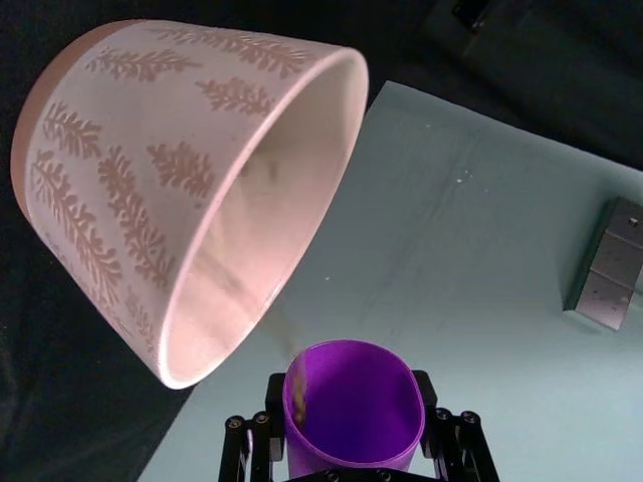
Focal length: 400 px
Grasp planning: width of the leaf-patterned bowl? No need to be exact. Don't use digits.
Ninety-three millimetres.

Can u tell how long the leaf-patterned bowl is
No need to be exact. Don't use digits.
One hundred thirty-five millimetres.

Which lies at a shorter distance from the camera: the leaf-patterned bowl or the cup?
The leaf-patterned bowl.

